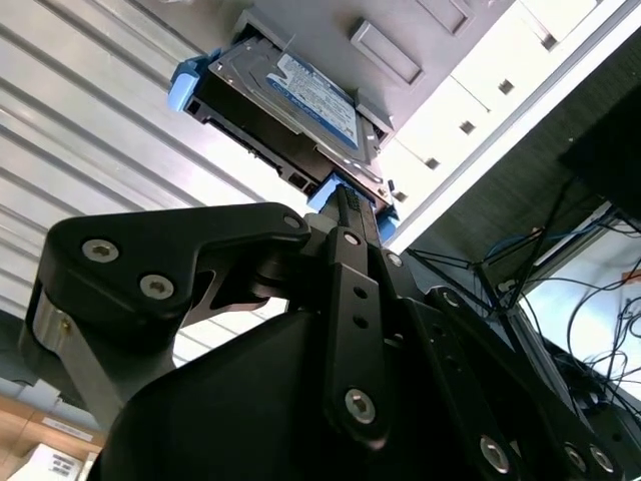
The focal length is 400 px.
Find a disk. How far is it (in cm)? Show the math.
Position in the image: (299, 101)
Endpoints: (233, 47), (375, 154)
Apparent size = sqrt((375 - 233)^2 + (154 - 47)^2) = 178 px
Real size: about 9.4 cm
Distance from the camera = focal length * real size / apparent size = 400 * 9.4 / 178 = 21.1 cm
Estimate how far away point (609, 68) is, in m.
1.041
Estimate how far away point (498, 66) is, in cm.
29.5
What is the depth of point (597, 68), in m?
1.043
